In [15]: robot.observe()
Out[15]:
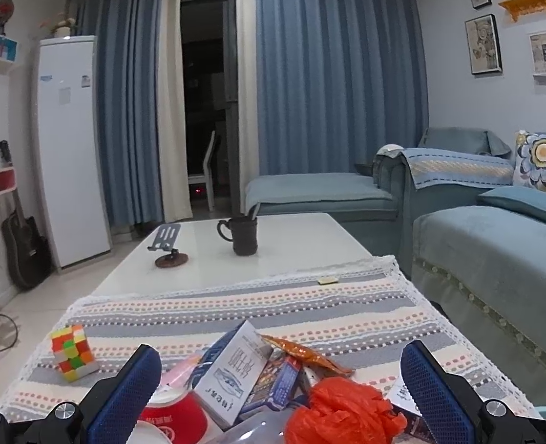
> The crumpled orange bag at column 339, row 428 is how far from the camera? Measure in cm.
18.1 centimeters
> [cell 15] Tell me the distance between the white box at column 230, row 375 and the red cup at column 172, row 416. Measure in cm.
9.3 centimeters
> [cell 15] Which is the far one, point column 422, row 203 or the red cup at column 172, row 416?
point column 422, row 203
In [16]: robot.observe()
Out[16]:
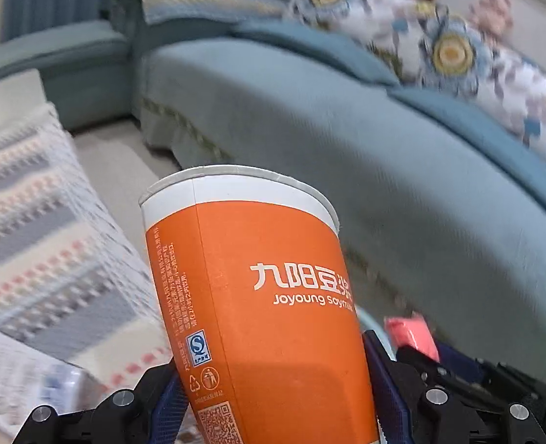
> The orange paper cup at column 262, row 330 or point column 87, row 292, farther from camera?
point column 87, row 292
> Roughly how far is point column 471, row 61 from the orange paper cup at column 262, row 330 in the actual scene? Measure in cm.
108.9 centimeters
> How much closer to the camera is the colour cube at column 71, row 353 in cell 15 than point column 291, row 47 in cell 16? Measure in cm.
62.0 centimeters
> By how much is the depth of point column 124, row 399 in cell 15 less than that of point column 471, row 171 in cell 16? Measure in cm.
46.7 centimeters
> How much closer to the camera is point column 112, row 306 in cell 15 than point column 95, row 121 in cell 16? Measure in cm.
60.0 centimeters
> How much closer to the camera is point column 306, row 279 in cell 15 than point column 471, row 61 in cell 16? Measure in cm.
12.9 centimeters
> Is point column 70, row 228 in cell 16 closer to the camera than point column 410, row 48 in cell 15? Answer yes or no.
yes
